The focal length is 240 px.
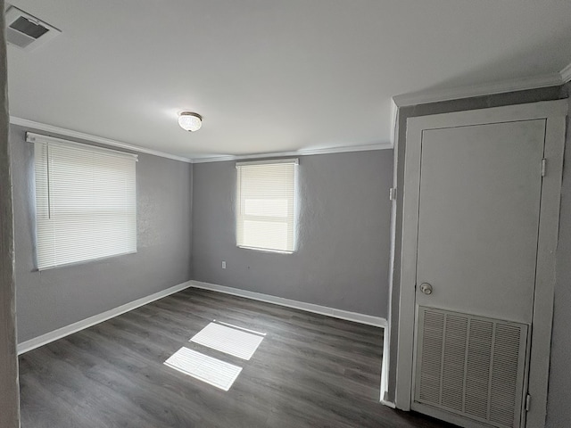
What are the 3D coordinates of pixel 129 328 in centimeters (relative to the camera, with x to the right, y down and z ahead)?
(-186, 137, 293)

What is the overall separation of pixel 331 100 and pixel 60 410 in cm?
305

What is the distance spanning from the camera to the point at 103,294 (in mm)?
3119

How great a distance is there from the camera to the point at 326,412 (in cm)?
184

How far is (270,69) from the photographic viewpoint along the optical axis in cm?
145

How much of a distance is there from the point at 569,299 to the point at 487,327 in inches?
18.2

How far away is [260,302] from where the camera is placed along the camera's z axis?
3.81 metres

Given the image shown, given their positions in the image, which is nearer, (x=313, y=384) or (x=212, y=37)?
(x=212, y=37)

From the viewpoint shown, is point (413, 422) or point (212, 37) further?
point (413, 422)

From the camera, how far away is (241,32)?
45.3 inches

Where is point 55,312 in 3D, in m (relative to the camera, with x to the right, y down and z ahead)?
(-2.52, 1.08, 2.68)

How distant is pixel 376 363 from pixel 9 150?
9.52ft

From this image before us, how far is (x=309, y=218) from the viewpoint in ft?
11.6

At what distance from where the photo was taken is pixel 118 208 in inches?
129

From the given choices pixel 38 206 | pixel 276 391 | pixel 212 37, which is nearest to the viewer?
pixel 212 37

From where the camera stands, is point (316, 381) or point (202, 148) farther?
point (202, 148)

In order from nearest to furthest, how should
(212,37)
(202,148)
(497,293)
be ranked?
(212,37)
(497,293)
(202,148)

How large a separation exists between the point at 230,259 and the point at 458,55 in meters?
3.76

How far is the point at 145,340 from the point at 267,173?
2.62 m

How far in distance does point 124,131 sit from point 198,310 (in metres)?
2.47

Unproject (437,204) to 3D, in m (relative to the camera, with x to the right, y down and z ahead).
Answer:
(1.07, -0.07, 1.72)

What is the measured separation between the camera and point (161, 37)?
1189 mm

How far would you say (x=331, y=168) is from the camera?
339cm
